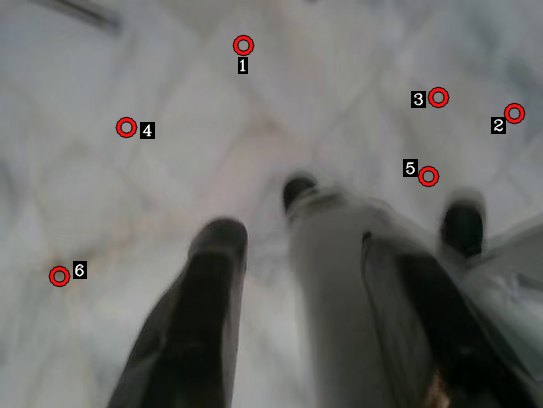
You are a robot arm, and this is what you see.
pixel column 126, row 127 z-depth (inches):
24.9
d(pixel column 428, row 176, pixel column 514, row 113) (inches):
7.6
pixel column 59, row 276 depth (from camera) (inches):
25.9
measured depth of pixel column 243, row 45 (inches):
24.3
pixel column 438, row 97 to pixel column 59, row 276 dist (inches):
30.8
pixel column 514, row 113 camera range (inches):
24.7
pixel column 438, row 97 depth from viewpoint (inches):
24.5
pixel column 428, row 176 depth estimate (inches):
24.9
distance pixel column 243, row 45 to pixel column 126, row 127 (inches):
10.2
